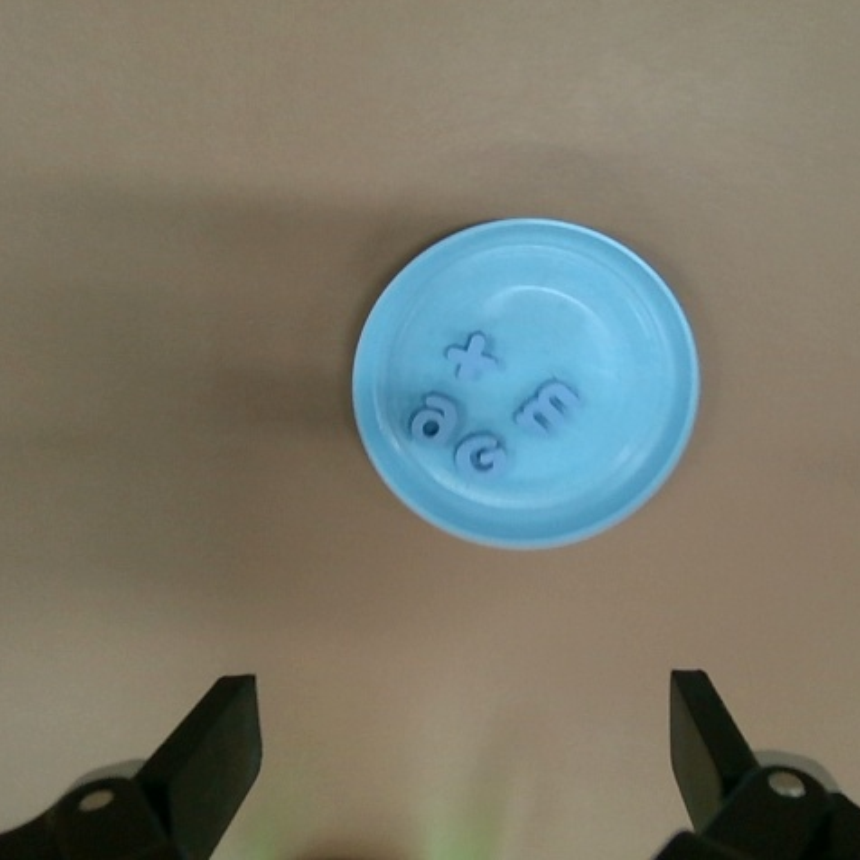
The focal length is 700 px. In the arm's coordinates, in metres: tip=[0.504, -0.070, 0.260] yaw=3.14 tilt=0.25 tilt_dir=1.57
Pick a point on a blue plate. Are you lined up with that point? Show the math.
Blue plate: pixel (524, 382)
Spot straight below the gripper: (485, 372)
Offset right in the image: about 0.023 m
Offset up in the image: about -0.007 m
Image right, in the arm's axes = (cos(yaw), sin(yaw)) = (cos(3.14), sin(3.14)) = (-1.000, 0.002)
Image up, in the arm's axes = (-sin(yaw), cos(yaw)) = (-0.002, -1.000)
Move = offset right * image right + offset up * image up = 0.023 * (-1.000, 0.002) + (-0.007) * (-0.002, -1.000) = (-0.023, 0.007) m
New position = tip + move = (0.504, -0.070) + (-0.023, 0.007) = (0.481, -0.063) m
Distance to move = sqrt((-0.023)^2 + 0.007^2) = 0.024 m
Lined up (within 0.02 m)? 0.024 >= 0.02, so no
